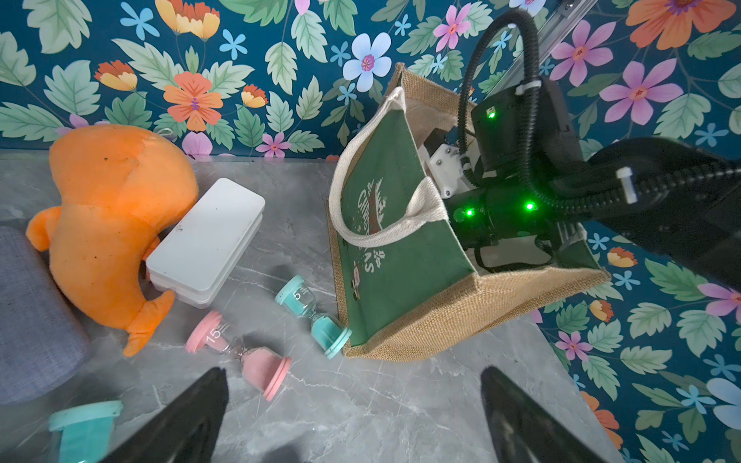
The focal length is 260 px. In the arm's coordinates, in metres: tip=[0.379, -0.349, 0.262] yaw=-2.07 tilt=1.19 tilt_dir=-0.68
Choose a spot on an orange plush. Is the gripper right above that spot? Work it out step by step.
Orange plush: pixel (116, 224)
Spot straight below the gripper: (259, 430)
Error right in the image ≈ -0.180 m
Error up in the image ≈ 0.144 m
Image right, in the arm's axes = (cos(yaw), sin(yaw)) = (cos(-2.07), sin(-2.07)) = (-0.479, -0.878)
Image up, in the arm's axes = (-sin(yaw), cos(yaw)) = (0.878, -0.479)
Move = error right × image right + error up × image up = -0.180 × (-0.479, -0.878) + 0.144 × (0.878, -0.479) = (0.213, 0.089) m
Target = tip + move = (0.379, -0.349) + (0.213, 0.089) = (0.592, -0.260) m
Length of the move = √(0.213² + 0.089²) = 0.231 m
Lined up (within 0.02 m)? 0.231 ≥ 0.02, so no
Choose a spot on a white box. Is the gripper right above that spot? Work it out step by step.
White box: pixel (208, 236)
Spot straight below the gripper: (259, 430)
Error right in the image ≈ -0.103 m
Error up in the image ≈ 0.162 m
Image right, in the arm's axes = (cos(yaw), sin(yaw)) = (cos(-2.07), sin(-2.07)) = (-0.479, -0.878)
Image up, in the arm's axes = (-sin(yaw), cos(yaw)) = (0.878, -0.479)
Move = error right × image right + error up × image up = -0.103 × (-0.479, -0.878) + 0.162 × (0.878, -0.479) = (0.192, 0.013) m
Target = tip + move = (0.379, -0.349) + (0.192, 0.013) = (0.571, -0.336) m
Length of the move = √(0.192² + 0.013²) = 0.192 m
Lined up (within 0.02 m)? 0.192 ≥ 0.02, so no
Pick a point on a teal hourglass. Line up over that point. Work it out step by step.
Teal hourglass: pixel (313, 316)
Spot straight below the gripper: (259, 430)
Error right in the image ≈ 0.036 m
Error up in the image ≈ 0.112 m
Image right, in the arm's axes = (cos(yaw), sin(yaw)) = (cos(-2.07), sin(-2.07)) = (-0.479, -0.878)
Image up, in the arm's axes = (-sin(yaw), cos(yaw)) = (0.878, -0.479)
Move = error right × image right + error up × image up = 0.036 × (-0.479, -0.878) + 0.112 × (0.878, -0.479) = (0.081, -0.085) m
Target = tip + move = (0.379, -0.349) + (0.081, -0.085) = (0.460, -0.434) m
Length of the move = √(0.081² + (-0.085)²) = 0.117 m
Lined up before the move (within 0.02 m)? 0.117 ≥ 0.02, so no
